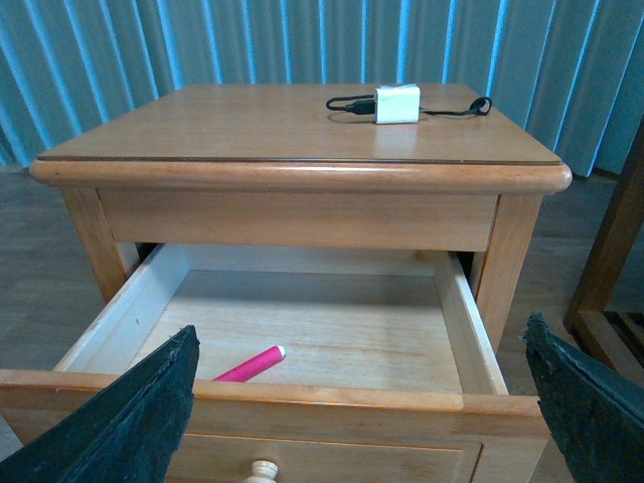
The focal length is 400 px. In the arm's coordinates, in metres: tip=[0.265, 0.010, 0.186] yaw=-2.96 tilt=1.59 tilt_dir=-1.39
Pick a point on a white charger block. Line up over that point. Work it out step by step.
White charger block: at (397, 104)
Where the gripper would land: below the picture
Gap right in the picture ≈ 0.074 m
Gap up in the picture ≈ 0.389 m
Picture right, in the arm's axes = (cos(yaw), sin(yaw)) = (cos(-2.96), sin(-2.96)) = (-0.984, -0.181)
Picture up, in the arm's axes = (-sin(yaw), cos(yaw)) = (0.181, -0.984)
Move = gap right × picture right + gap up × picture up = 0.074 × (-0.984, -0.181) + 0.389 × (0.181, -0.984) = (-0.002, -0.396) m
Target = tip + move = (0.265, 0.010) + (-0.002, -0.396) = (0.263, -0.386) m
Length of the move = √((-0.002)² + (-0.396)²) = 0.396 m
Lined up already (within 0.02 m)? 0.396 ≥ 0.02, so no
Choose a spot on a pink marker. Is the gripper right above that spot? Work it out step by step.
Pink marker: at (250, 365)
Where the gripper would land: below the picture
Gap right in the picture ≈ -0.088 m
Gap up in the picture ≈ 0.215 m
Picture right, in the arm's axes = (cos(yaw), sin(yaw)) = (cos(-2.96), sin(-2.96)) = (-0.984, -0.181)
Picture up, in the arm's axes = (-sin(yaw), cos(yaw)) = (0.181, -0.984)
Move = gap right × picture right + gap up × picture up = -0.088 × (-0.984, -0.181) + 0.215 × (0.181, -0.984) = (0.126, -0.196) m
Target = tip + move = (0.265, 0.010) + (0.126, -0.196) = (0.391, -0.186) m
Length of the move = √(0.126² + (-0.196)²) = 0.233 m
Lined up (within 0.02 m)? 0.233 ≥ 0.02, so no
